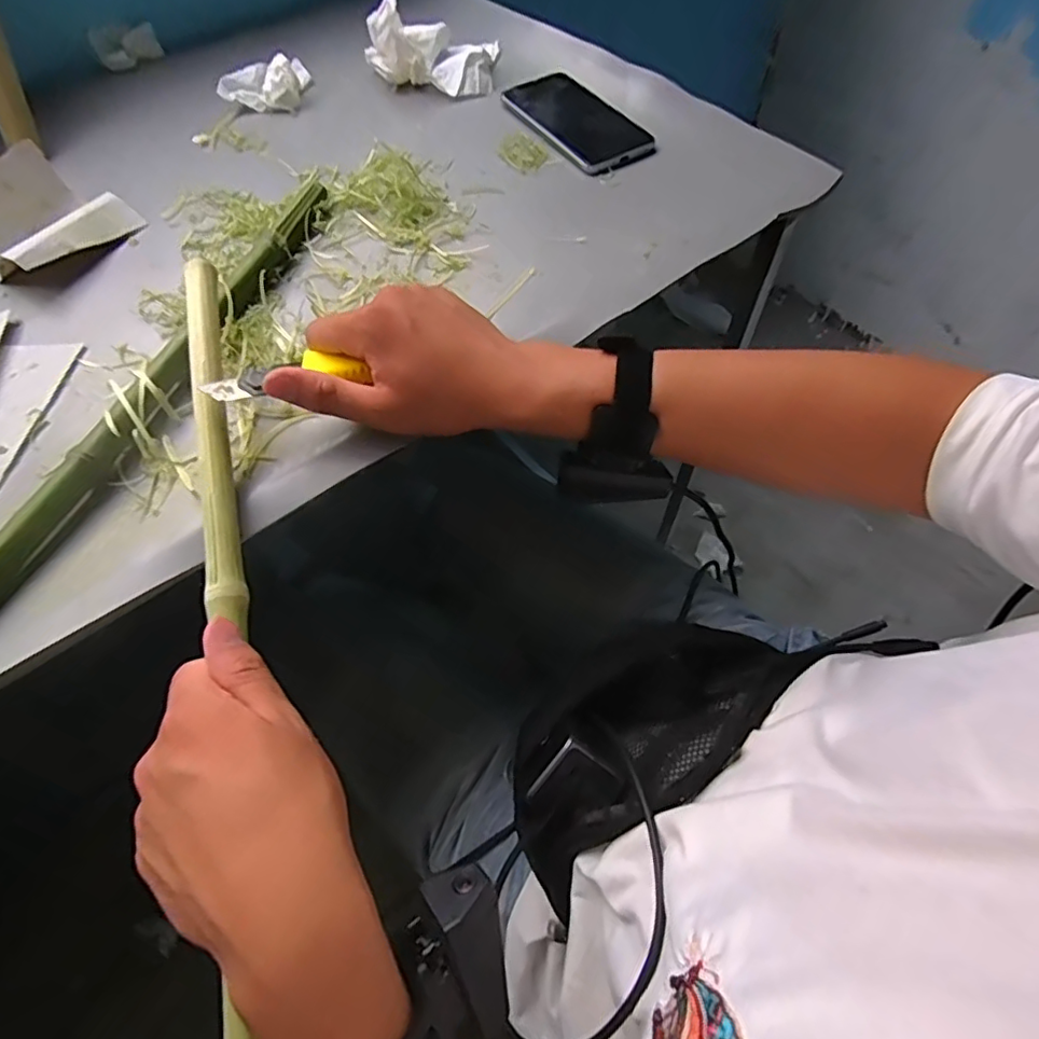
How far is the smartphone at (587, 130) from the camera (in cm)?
55.7
